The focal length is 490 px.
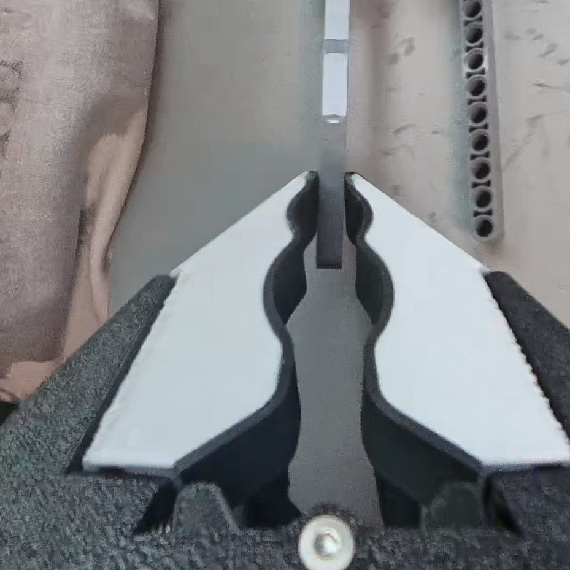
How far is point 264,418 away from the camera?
7.2 cm

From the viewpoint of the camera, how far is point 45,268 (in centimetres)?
23.7

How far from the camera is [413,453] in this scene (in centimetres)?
7.1

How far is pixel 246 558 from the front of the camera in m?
0.055

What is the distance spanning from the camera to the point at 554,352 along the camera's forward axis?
0.077m

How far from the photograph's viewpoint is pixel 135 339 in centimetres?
8.6

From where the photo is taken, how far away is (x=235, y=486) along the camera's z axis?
0.248 feet

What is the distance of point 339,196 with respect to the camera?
0.143 meters

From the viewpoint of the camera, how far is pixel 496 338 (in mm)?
80
